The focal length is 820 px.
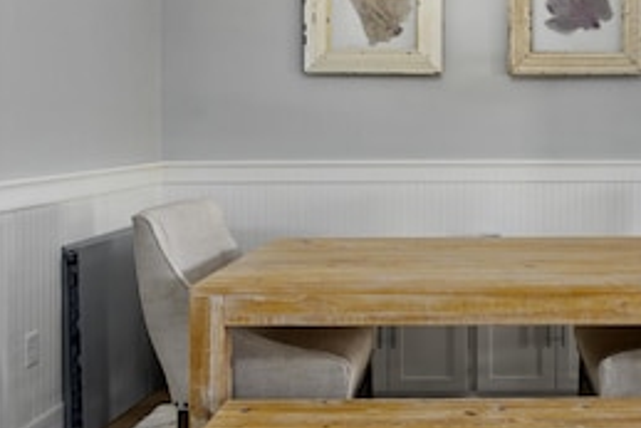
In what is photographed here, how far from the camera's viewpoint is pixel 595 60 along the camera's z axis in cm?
365

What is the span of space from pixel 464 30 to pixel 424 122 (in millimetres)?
476

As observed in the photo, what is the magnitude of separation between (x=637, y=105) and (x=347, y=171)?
4.65 ft

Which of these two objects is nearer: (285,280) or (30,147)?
(285,280)

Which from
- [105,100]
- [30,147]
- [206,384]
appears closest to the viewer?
[206,384]

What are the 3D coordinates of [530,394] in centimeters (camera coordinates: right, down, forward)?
(88, 75, 338)

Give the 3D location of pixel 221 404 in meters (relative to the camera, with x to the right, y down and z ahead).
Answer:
(-0.23, 0.47, 2.19)

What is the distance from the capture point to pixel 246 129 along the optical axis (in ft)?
13.3

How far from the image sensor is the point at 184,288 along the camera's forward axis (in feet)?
8.09

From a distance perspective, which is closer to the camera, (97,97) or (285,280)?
(285,280)

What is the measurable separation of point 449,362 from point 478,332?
18cm

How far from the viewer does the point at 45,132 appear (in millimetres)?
3085

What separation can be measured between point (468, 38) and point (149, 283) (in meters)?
2.03

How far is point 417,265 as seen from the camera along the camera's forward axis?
7.95ft

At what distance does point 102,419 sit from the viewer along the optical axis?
11.0 feet

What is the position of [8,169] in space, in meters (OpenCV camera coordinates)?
(-0.97, -0.15, 2.87)

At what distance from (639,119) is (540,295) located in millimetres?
1973

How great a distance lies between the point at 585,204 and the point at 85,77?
222 cm

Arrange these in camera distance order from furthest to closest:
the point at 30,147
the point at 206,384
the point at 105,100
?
the point at 105,100, the point at 30,147, the point at 206,384

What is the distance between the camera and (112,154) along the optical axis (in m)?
3.61

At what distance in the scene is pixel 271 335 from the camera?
2.59 metres

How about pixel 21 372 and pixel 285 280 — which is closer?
pixel 285 280

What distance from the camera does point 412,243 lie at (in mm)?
2818
